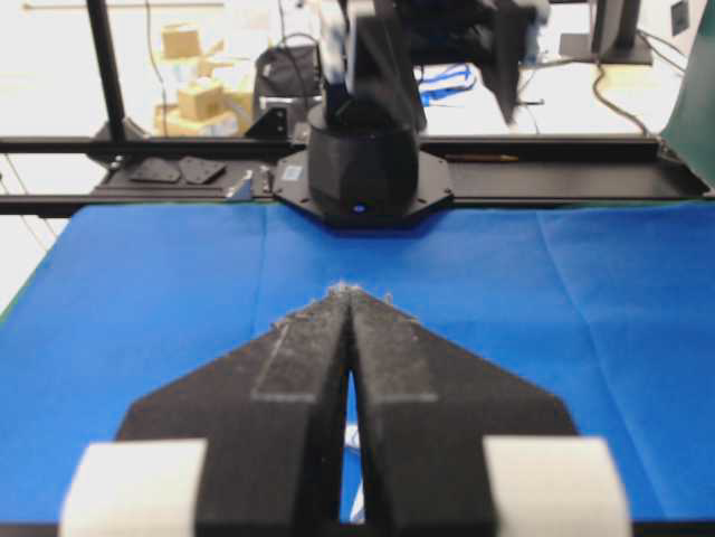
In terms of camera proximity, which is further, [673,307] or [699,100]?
[699,100]

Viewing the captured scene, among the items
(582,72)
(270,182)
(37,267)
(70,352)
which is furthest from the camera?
(582,72)

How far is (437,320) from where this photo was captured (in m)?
0.635

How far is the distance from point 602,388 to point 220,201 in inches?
18.20

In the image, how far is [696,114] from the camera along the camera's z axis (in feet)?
2.826

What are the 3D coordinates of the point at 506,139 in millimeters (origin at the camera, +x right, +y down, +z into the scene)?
(203, -186, 958)

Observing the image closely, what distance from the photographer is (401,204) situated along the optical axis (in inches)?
30.69

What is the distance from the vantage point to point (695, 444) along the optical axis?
51.2cm

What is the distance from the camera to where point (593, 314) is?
0.644 metres

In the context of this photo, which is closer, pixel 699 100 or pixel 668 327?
pixel 668 327

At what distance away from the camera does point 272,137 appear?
95.0 centimetres

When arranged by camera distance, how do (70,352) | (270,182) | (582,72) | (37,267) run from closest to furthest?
(70,352) → (37,267) → (270,182) → (582,72)

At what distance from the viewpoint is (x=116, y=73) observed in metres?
0.883

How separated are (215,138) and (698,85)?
0.596m

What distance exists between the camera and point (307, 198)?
2.578 feet

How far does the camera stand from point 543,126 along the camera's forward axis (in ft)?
3.733

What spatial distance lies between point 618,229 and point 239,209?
1.344ft

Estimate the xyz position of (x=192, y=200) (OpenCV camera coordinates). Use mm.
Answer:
(-182, -90, 825)

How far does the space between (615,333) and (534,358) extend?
8.3cm

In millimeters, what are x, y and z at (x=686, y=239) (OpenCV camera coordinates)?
(346, -42, 753)

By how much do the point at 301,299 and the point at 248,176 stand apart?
0.222 m

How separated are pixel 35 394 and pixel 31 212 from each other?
34.6 cm
